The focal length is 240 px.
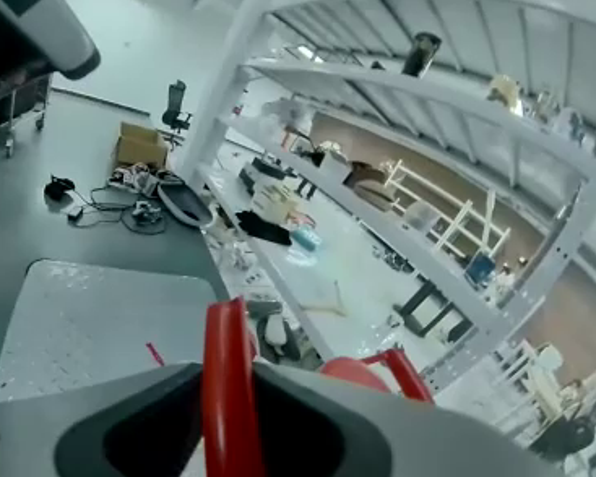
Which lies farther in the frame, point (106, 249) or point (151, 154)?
point (151, 154)

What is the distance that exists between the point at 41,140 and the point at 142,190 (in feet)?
4.224

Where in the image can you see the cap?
(362, 372)

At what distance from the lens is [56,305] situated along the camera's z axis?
433 mm

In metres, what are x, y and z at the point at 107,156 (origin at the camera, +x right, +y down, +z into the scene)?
(-1.703, -0.803, 1.755)

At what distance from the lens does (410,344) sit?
261.7 cm

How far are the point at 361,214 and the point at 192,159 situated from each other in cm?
154.9

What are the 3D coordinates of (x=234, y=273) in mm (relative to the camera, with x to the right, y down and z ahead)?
(-409, 231, 1564)

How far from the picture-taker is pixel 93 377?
1.251 ft

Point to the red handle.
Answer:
(231, 443)

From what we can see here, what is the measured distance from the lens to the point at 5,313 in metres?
0.417

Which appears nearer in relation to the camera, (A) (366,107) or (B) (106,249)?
(B) (106,249)

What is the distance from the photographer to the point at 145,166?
1.634m

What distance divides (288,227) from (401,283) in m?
3.562

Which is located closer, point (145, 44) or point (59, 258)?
point (59, 258)

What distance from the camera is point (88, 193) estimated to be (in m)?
1.174

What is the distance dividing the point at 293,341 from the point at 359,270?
2.611 m

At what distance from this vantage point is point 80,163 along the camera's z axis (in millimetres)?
1407

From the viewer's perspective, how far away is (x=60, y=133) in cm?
162.8
